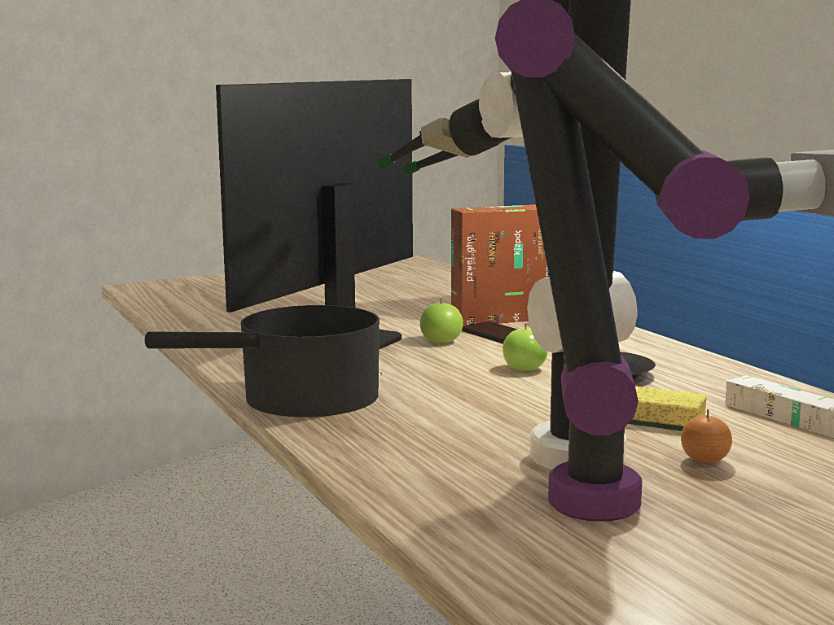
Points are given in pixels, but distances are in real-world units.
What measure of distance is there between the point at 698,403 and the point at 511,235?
2.124ft

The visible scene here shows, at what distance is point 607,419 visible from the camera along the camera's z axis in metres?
1.13

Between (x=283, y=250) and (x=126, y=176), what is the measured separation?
6.941ft

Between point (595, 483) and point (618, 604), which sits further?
point (595, 483)

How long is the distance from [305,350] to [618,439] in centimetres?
49.1

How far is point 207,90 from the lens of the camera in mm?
3838

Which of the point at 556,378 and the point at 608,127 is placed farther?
the point at 556,378

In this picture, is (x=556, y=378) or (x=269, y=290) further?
(x=269, y=290)

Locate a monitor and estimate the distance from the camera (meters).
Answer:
[313,187], 1.761 meters

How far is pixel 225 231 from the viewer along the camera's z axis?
158.8 centimetres

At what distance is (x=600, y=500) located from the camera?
1.14m

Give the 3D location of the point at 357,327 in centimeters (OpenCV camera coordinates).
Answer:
(-9.0, 2.3, 163.8)

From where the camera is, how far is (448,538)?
111.1cm

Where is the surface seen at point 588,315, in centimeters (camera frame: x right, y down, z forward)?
(17.8, 0.3, 111.8)

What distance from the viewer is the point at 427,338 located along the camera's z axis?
1866 millimetres

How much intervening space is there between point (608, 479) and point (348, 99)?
0.91 m

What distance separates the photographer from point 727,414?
149.4 cm

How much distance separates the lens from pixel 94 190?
3563mm

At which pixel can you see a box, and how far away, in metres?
(495, 262), 1.992 metres
